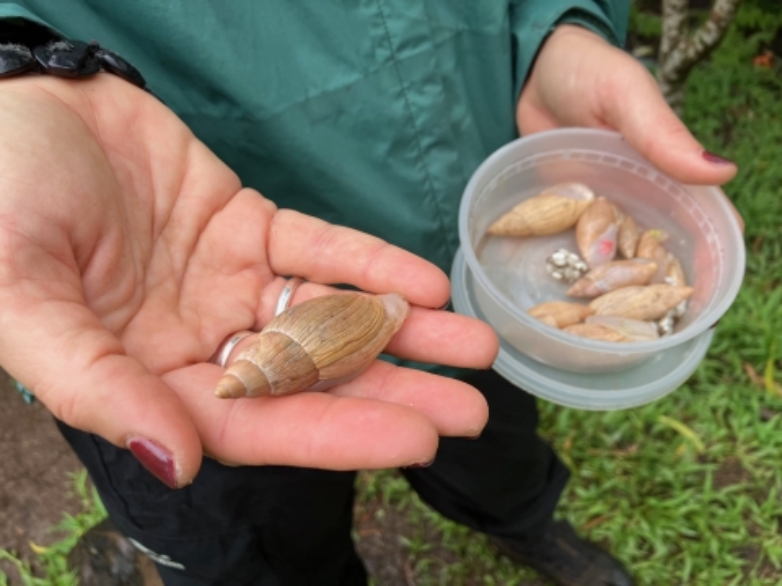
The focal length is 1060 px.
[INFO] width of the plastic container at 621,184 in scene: 11.6 cm
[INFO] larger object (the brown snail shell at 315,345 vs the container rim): The container rim
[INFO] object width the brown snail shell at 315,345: 2.8 cm
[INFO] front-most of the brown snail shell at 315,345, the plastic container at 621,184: The brown snail shell
